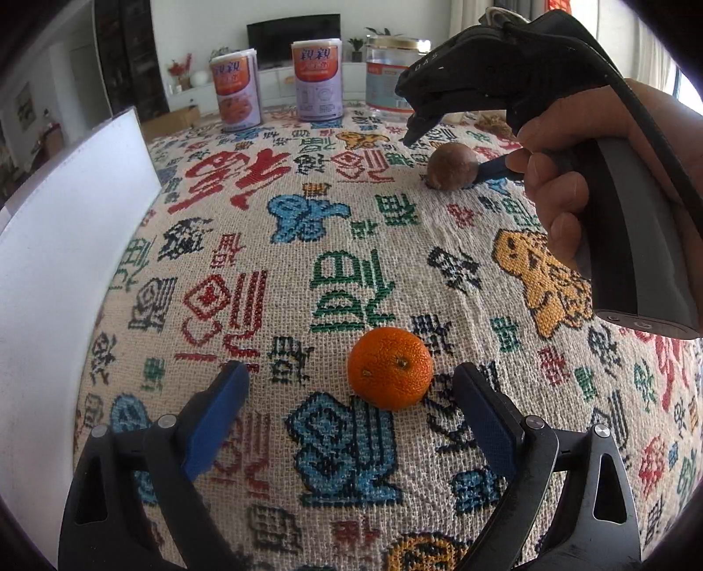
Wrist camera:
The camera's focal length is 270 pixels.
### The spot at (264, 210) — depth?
0.19 meters

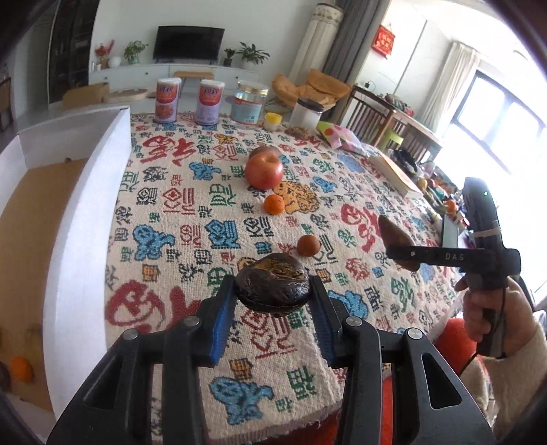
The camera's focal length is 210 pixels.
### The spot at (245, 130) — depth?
0.53 meters

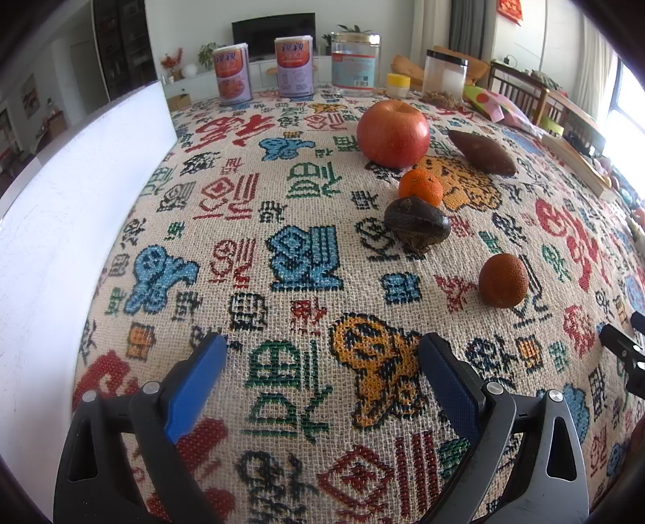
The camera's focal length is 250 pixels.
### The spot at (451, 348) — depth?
0.11 meters

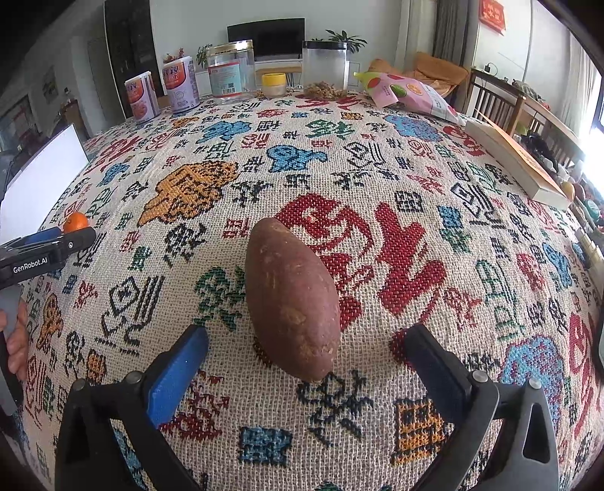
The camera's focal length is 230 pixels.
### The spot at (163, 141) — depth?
0.26 meters

